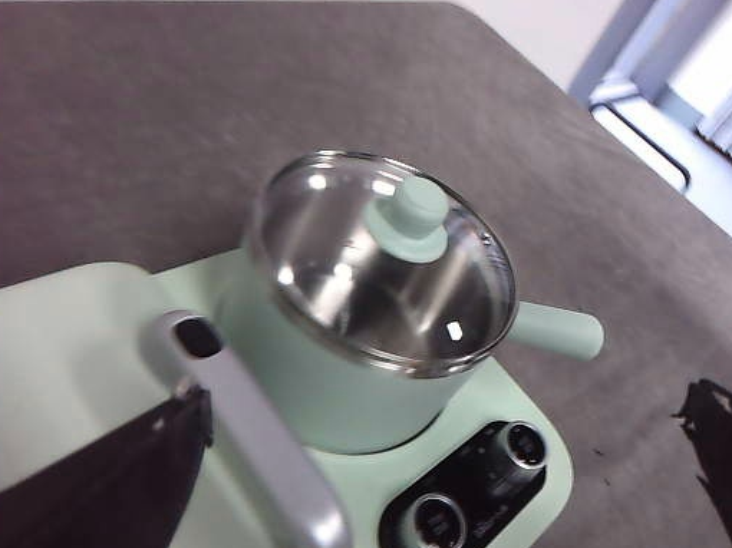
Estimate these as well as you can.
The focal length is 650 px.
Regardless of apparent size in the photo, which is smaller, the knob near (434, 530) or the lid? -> the knob
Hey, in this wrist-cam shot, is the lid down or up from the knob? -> up
